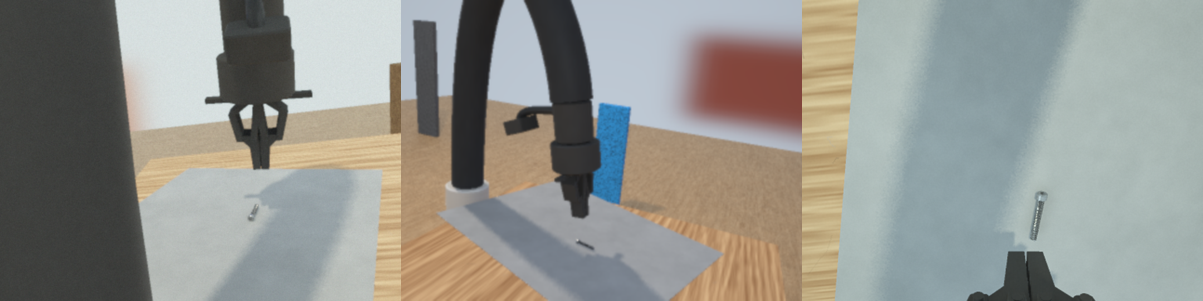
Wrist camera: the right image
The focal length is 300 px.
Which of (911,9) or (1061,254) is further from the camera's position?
(1061,254)

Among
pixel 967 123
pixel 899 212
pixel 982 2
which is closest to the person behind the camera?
pixel 982 2

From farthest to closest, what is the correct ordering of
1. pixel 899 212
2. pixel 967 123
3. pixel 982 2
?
pixel 899 212 > pixel 967 123 > pixel 982 2

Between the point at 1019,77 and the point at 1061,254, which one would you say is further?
the point at 1061,254

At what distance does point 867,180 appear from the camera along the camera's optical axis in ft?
0.661

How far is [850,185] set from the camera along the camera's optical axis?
0.203m

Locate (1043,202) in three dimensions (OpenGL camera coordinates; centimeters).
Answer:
(2.8, -3.6, -20.5)

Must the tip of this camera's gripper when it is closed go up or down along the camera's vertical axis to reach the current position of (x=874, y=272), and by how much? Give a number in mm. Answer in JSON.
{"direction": "down", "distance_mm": 33}

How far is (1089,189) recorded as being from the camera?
209 mm

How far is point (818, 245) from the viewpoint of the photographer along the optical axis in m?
0.219

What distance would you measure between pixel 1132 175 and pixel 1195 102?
6.1cm

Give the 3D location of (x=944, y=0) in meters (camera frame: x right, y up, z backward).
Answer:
(-0.033, 0.083, -0.165)

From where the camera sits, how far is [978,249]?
0.734ft

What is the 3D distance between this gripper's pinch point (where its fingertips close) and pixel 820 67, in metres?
0.165

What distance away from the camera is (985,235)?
0.721 feet

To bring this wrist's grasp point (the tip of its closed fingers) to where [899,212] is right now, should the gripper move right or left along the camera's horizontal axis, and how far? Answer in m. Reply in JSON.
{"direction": "left", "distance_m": 0.085}

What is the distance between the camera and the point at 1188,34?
17.5 cm

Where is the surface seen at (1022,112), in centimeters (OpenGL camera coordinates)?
(1.3, 2.4, -18.8)

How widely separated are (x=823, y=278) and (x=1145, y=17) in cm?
29.0

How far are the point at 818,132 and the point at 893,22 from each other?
86 mm

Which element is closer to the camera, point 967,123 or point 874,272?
point 967,123

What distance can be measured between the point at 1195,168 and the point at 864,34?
0.230 m

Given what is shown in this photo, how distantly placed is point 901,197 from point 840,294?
10.4 centimetres

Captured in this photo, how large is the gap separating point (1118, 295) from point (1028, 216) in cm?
10.8

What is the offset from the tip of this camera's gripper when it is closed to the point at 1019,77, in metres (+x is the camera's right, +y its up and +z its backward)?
(-0.001, 0.107, -0.028)

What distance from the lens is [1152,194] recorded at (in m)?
0.211

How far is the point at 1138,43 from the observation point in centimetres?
17.6
